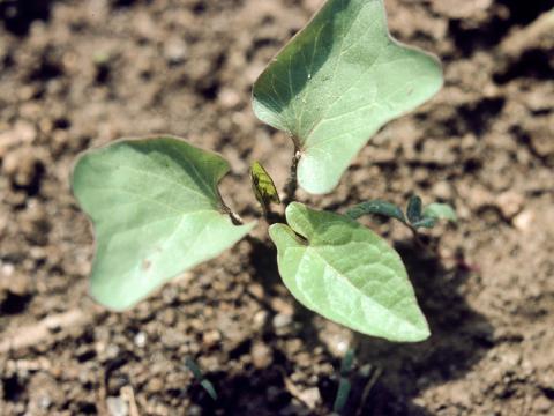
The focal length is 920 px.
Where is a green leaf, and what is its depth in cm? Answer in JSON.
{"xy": [150, 215], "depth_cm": 13.2}
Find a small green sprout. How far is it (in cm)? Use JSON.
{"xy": [201, 378], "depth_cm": 15.5}
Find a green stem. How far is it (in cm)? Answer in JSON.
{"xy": [292, 178], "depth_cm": 14.8}
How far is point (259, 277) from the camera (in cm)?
16.3
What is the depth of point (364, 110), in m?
0.132
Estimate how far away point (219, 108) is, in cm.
17.3
